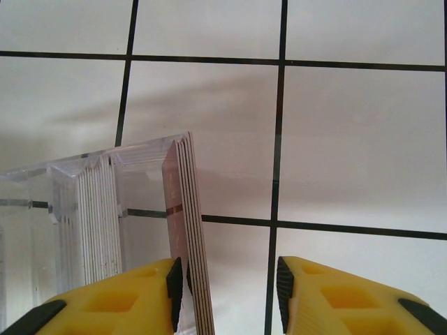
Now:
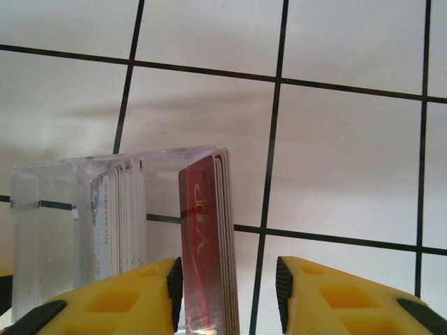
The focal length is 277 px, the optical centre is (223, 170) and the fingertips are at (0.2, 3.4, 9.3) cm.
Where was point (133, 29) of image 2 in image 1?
[129, 23]
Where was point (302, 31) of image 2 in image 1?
[306, 16]
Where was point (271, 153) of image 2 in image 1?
[278, 144]
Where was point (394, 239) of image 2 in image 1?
[426, 228]
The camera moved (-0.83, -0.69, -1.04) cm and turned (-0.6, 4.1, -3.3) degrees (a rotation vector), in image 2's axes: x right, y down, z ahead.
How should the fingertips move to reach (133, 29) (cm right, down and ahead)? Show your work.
Match in image 1: (129, 23)
Lens distortion: small
With the camera's turn undone = (129, 23) rotated by (0.6, -4.1, 3.3) degrees = (115, 9)
Parallax in y = 9 − 29 = -20 px
Pixels from centre = 9 − 170 = -161 px
Depth = (focal length × move down − pixels from centre × move ahead) / parallax = (277 × (-0.69) − (-161) × (-1.04)) / (-20) = (-191.13 − 167.44) / (-20) = -358.57 / (-20) = 17.9 cm
Right of the camera = (x − centre x) × depth / focal length = (133 − 223) × 17.9 / 277 = -5.8 cm
Down from the camera = (y − centre y) × depth / focal length = (29 − 170) × 17.9 / 277 = -9.1 cm
From the fingertips = (right, down, depth) − fingertips = (-5.8, -9.1, 17.9) − (0.2, 3.4, 9.3) = (-6.0, -12.5, 8.6) cm
Would the fingertips close on that exact spot? no
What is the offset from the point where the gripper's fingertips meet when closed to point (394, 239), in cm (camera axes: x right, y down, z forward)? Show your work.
Match in image 1: (426, 228)
Lens distortion: small
With the camera's turn undone = (426, 228) rotated by (0.6, -4.1, 3.3) degrees = (393, 233)
Parallax in y = 233 − 239 = -6 px, too small to triangulate
Estimated depth ≈ 17.4 cm
Right of the camera ≈ 10.9 cm
Down from the camera ≈ 4.4 cm
From the fingertips = (right, down, depth) − fingertips = (10.9, 4.4, 17.4) − (0.2, 3.4, 9.3) = (10.7, 1.0, 8.1) cm
Would the fingertips close on that exact spot? no
